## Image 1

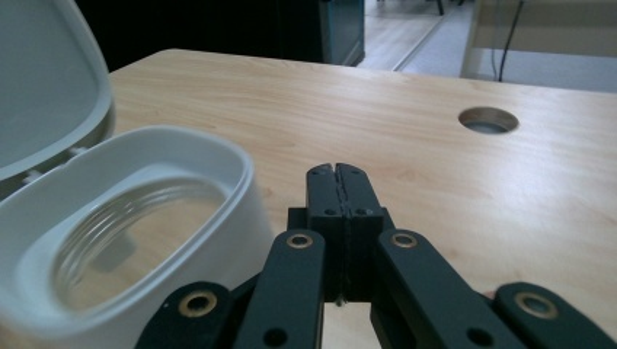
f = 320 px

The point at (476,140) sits 26.8 cm from the camera.
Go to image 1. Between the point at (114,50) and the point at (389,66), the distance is 153.6 cm.
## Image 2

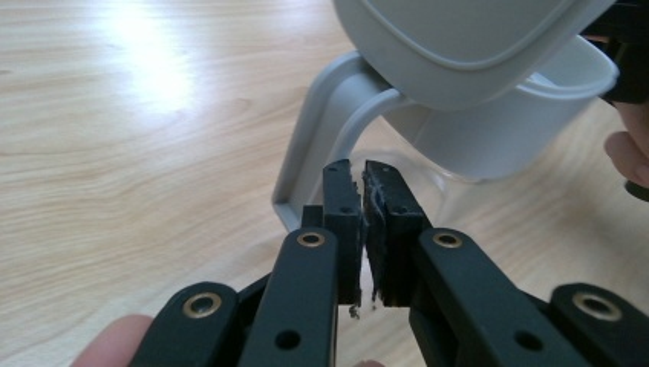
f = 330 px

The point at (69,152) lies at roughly 15.9 cm from the camera.
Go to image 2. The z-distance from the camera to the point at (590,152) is 28.8 cm.
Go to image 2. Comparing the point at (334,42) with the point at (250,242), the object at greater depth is the point at (334,42).
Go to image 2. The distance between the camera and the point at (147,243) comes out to 14.1 cm.
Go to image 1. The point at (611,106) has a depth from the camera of 28.5 cm.
